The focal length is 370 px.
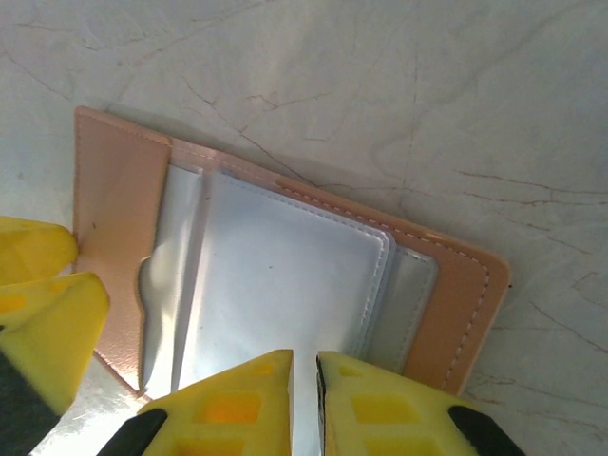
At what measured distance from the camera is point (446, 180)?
8.4 centimetres

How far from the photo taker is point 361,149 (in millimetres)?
93

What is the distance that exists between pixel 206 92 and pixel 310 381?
94mm

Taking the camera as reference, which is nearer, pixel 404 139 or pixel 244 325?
pixel 404 139

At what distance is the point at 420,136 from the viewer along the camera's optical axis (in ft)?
0.281

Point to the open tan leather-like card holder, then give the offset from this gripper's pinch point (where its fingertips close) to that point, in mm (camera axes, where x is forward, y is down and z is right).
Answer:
[285,275], offset (18, -21, -6)

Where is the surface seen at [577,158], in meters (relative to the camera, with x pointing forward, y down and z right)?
(0.071, -0.014, 0.053)

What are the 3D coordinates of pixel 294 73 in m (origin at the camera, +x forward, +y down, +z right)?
(0.100, -0.042, -0.001)

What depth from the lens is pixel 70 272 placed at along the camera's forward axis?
170mm

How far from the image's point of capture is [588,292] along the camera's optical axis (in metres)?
0.073

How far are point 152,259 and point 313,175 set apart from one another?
0.247ft

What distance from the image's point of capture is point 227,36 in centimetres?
11.0

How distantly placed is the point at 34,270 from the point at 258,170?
0.110m

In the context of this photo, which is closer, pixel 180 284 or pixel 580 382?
pixel 580 382

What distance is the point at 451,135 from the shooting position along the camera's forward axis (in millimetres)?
82

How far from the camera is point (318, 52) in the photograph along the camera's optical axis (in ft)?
0.314

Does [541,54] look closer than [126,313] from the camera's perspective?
Yes
